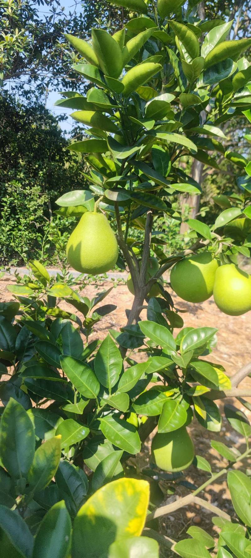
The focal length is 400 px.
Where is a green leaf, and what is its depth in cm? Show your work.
Location: (108, 363)
Edges: (108, 335), (109, 391)
Apparent size = sqrt((109 - 108)^2 + (391 - 335)^2) = 56 px
Actual size: about 12.7 cm
Depth = focal length * actual size / apparent size = 400 * 12.7 / 56 = 90.7 cm
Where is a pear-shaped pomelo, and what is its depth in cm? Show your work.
Location: (93, 245)
Edges: (91, 274), (94, 212)
Apparent size = sqrt((94 - 91)^2 + (274 - 212)^2) = 62 px
Actual size: about 14.6 cm
Depth = focal length * actual size / apparent size = 400 * 14.6 / 62 = 94.2 cm
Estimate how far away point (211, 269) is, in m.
1.12
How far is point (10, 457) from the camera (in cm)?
56.4
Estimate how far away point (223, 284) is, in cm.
106.7
